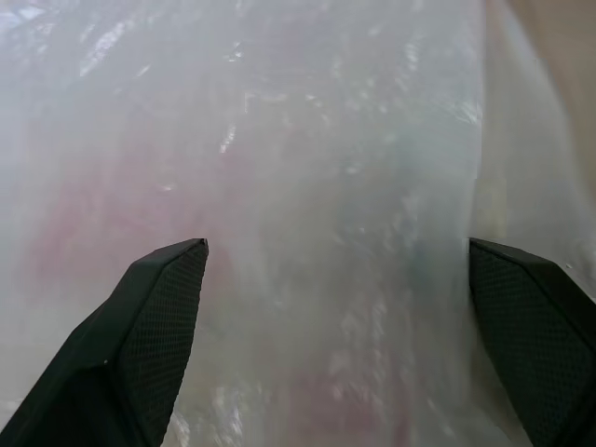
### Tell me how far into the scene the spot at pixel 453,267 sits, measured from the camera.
9.6 cm

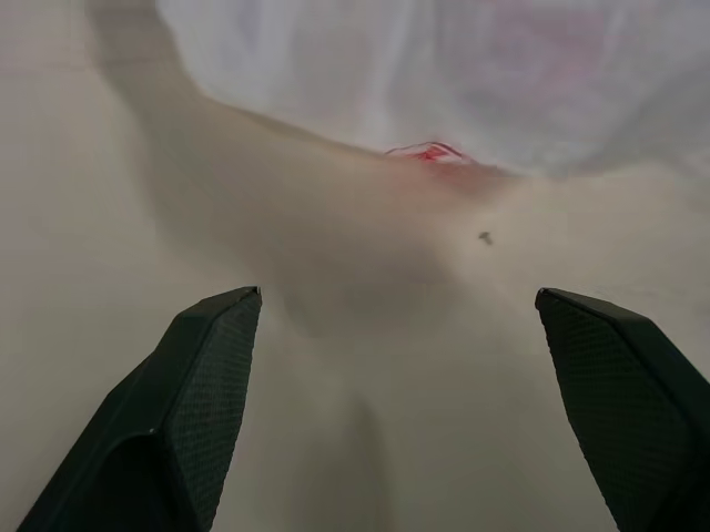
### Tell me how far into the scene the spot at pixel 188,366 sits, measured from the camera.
6.4 cm

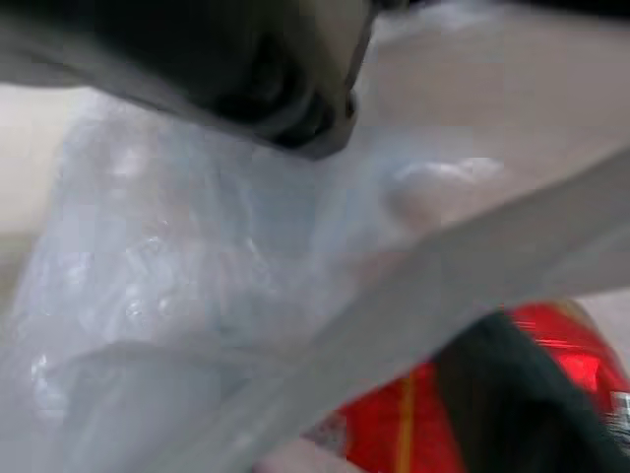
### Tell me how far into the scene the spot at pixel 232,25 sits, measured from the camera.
6.7 cm

